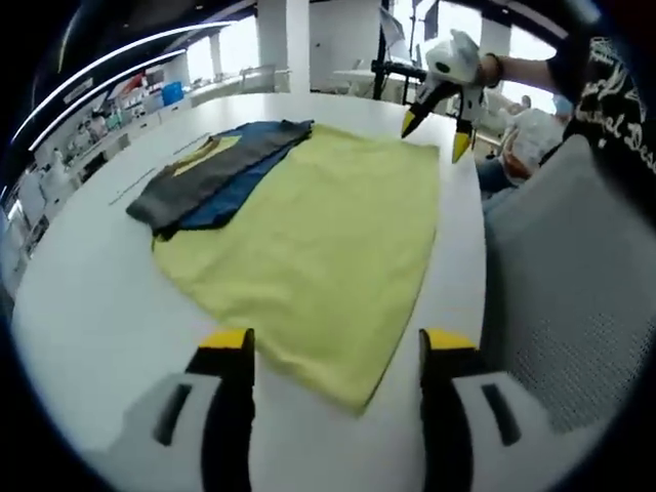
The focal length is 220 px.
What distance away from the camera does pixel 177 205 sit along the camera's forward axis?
21.9 cm

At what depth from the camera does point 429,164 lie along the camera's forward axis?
0.966 ft

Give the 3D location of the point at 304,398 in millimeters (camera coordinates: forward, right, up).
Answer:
(107, -19, -95)

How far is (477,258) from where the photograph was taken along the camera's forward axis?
179mm

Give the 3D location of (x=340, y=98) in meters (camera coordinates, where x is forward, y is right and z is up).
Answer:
(0.601, 0.017, 0.472)

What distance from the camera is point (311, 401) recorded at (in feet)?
0.348

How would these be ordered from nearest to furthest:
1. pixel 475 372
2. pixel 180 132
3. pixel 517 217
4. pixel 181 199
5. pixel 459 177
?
pixel 475 372 < pixel 517 217 < pixel 181 199 < pixel 459 177 < pixel 180 132

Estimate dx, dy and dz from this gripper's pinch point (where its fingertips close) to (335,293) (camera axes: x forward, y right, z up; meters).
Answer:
(0.032, 0.003, 0.013)

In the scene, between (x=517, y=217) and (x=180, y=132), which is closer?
(x=517, y=217)

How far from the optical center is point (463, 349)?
0.081 metres

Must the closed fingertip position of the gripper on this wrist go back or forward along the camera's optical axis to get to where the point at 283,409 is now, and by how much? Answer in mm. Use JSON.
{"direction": "back", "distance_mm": 23}

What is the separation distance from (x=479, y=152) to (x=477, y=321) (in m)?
3.087

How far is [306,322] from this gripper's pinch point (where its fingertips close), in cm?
2.4

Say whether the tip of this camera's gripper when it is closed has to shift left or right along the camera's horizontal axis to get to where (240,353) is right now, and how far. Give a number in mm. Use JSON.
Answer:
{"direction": "left", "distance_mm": 40}

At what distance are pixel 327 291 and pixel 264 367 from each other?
0.071 metres

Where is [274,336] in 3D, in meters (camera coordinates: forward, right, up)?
(0.133, -0.041, -0.063)

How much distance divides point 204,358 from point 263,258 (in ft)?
0.359

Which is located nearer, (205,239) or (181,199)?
(205,239)

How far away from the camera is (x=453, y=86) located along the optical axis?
22.7 centimetres

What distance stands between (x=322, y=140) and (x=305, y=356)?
319mm

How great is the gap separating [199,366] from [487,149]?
3576 millimetres

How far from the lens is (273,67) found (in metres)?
2.057

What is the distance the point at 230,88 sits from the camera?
2.230 m

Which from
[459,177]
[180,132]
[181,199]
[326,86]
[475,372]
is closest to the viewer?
[475,372]

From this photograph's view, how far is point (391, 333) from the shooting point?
0.136m

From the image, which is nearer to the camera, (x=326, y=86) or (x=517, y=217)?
(x=517, y=217)

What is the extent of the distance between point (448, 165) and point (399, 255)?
0.221 metres
